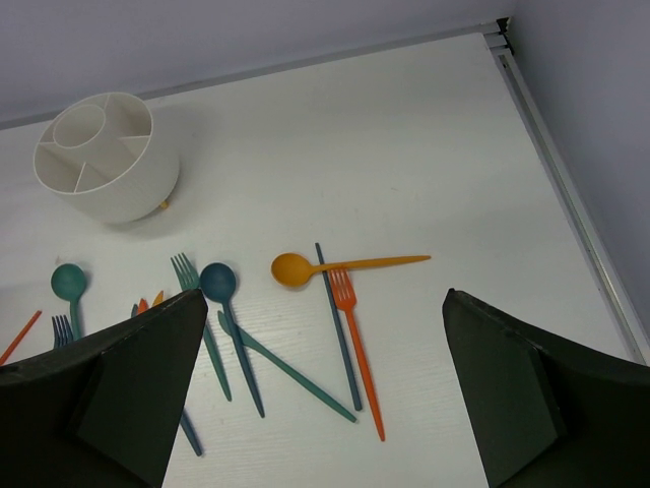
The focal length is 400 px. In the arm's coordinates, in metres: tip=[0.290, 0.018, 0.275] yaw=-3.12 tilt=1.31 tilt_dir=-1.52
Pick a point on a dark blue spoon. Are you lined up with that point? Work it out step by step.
Dark blue spoon: pixel (217, 281)
Going straight down, the gripper lands at: (362, 384)
Gap right in the image ~ -0.157 m
Gap up in the image ~ 0.111 m
Image right, in the arm's axes = (cos(yaw), sin(yaw)) = (cos(-3.12), sin(-3.12)) = (-1.000, -0.022)
Image up, in the arm's axes = (-sin(yaw), cos(yaw)) = (0.022, -1.000)
Move = gap right * image right + gap up * image up = -0.157 * (-1.000, -0.022) + 0.111 * (0.022, -1.000) = (0.159, -0.108) m
Goal = tip + move = (0.290, 0.018) + (0.159, -0.108) = (0.449, -0.090) m
Length of the move = sqrt(0.159**2 + (-0.108)**2) = 0.192 m
Lined up (within 0.02 m)? 0.192 >= 0.02, so no
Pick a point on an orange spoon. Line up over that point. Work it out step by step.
Orange spoon: pixel (295, 269)
Going straight down, the gripper lands at: (362, 384)
Gap right in the image ~ -0.069 m
Gap up in the image ~ 0.122 m
Image right, in the arm's axes = (cos(yaw), sin(yaw)) = (cos(-3.12), sin(-3.12)) = (-1.000, -0.022)
Image up, in the arm's axes = (-sin(yaw), cos(yaw)) = (0.022, -1.000)
Move = gap right * image right + gap up * image up = -0.069 * (-1.000, -0.022) + 0.122 * (0.022, -1.000) = (0.072, -0.120) m
Goal = tip + move = (0.290, 0.018) + (0.072, -0.120) = (0.362, -0.102) m
Length of the move = sqrt(0.072**2 + (-0.120)**2) = 0.140 m
Lined up already (within 0.02 m)? 0.140 >= 0.02, so no
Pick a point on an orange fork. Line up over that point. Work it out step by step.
Orange fork: pixel (355, 336)
Going straight down, the gripper lands at: (362, 384)
Gap right in the image ~ -0.004 m
Gap up in the image ~ 0.047 m
Image right, in the arm's axes = (cos(yaw), sin(yaw)) = (cos(-3.12), sin(-3.12)) = (-1.000, -0.022)
Image up, in the arm's axes = (-sin(yaw), cos(yaw)) = (0.022, -1.000)
Move = gap right * image right + gap up * image up = -0.004 * (-1.000, -0.022) + 0.047 * (0.022, -1.000) = (0.005, -0.047) m
Goal = tip + move = (0.290, 0.018) + (0.005, -0.047) = (0.295, -0.029) m
Length of the move = sqrt(0.005**2 + (-0.047)**2) = 0.047 m
Lined up already (within 0.02 m)? 0.047 >= 0.02, so no
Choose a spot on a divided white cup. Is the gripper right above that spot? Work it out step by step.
Divided white cup: pixel (96, 193)
Going straight down, the gripper lands at: (362, 384)
Gap right in the image ~ -0.275 m
Gap up in the image ~ 0.190 m
Image right, in the arm's axes = (cos(yaw), sin(yaw)) = (cos(-3.12), sin(-3.12)) = (-1.000, -0.022)
Image up, in the arm's axes = (-sin(yaw), cos(yaw)) = (0.022, -1.000)
Move = gap right * image right + gap up * image up = -0.275 * (-1.000, -0.022) + 0.190 * (0.022, -1.000) = (0.279, -0.184) m
Goal = tip + move = (0.290, 0.018) + (0.279, -0.184) = (0.569, -0.166) m
Length of the move = sqrt(0.279**2 + (-0.184)**2) = 0.334 m
Lined up (within 0.02 m)? 0.334 >= 0.02, so no
